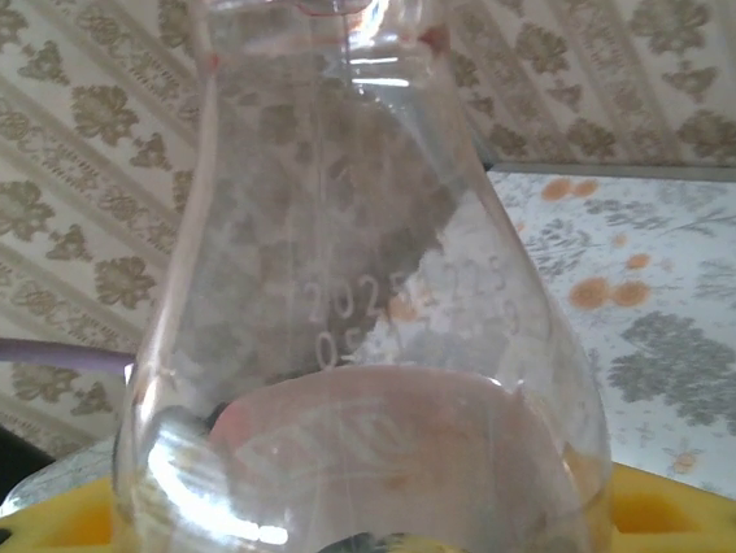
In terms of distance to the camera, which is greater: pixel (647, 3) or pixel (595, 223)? pixel (595, 223)
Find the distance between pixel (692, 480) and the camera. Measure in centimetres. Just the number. 36.2
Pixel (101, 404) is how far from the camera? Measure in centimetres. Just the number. 62.3
